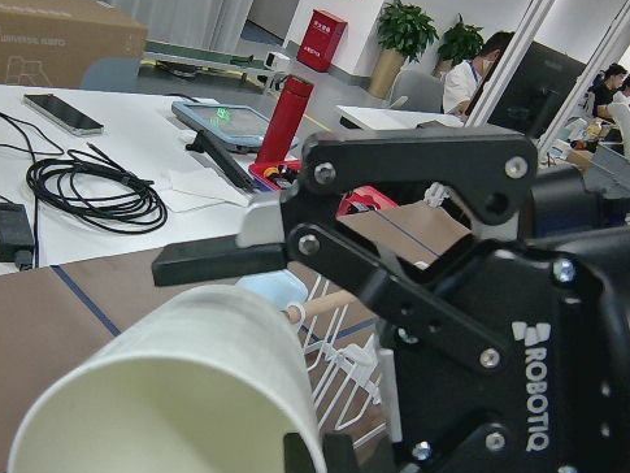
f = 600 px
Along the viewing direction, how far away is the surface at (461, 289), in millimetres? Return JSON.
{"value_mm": 164}
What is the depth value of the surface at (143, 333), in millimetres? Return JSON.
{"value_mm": 159}
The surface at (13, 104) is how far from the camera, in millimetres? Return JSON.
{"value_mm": 1173}
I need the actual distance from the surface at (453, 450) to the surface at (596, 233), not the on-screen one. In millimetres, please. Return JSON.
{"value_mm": 72}
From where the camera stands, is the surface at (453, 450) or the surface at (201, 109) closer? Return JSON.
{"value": "surface at (453, 450)"}
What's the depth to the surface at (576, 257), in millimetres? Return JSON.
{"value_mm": 162}
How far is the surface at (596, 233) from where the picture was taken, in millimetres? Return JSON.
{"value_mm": 172}
